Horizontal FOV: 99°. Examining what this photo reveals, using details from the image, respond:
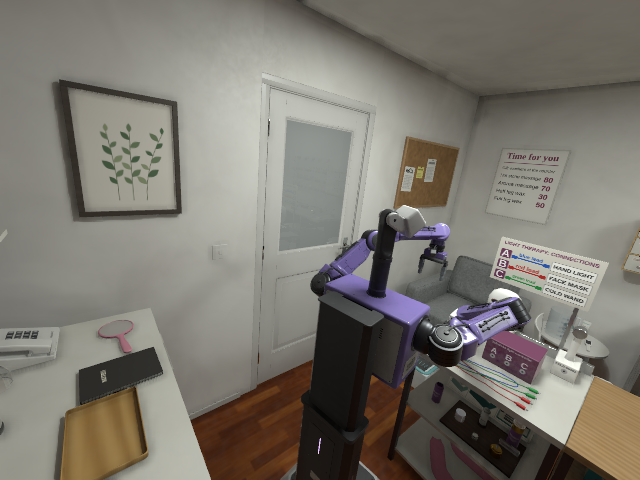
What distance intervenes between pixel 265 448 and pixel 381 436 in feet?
2.388

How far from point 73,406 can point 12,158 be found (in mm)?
876

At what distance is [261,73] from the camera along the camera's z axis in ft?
4.646

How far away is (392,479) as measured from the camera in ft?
5.007

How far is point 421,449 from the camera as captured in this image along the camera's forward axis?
1.603 metres

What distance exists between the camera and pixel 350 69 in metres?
1.743

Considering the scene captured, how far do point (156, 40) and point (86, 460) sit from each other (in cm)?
142.0

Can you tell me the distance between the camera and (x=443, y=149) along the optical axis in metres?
2.633

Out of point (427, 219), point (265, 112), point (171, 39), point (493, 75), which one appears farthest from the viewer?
point (427, 219)

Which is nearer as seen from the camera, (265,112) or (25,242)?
(25,242)

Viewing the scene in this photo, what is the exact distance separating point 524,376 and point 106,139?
6.587ft

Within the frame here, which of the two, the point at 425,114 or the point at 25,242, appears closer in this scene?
the point at 25,242

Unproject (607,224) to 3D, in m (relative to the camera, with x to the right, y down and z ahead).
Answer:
(2.269, -0.122, 2.176)

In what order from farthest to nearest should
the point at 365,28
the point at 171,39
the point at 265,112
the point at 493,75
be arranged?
the point at 493,75 > the point at 365,28 > the point at 265,112 > the point at 171,39

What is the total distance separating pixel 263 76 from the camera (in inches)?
56.16

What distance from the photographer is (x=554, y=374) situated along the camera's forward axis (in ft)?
4.118

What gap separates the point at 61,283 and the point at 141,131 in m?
0.722

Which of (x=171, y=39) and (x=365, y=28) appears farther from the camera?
(x=365, y=28)

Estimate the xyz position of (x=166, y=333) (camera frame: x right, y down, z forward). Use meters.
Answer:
(-0.832, 0.507, 1.495)

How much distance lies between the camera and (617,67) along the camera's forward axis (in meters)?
1.805

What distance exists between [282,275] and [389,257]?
1.123m

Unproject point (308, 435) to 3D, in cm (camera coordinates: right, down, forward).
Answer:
(-4.1, 69.6, 98.2)

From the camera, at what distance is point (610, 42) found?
1.506 meters
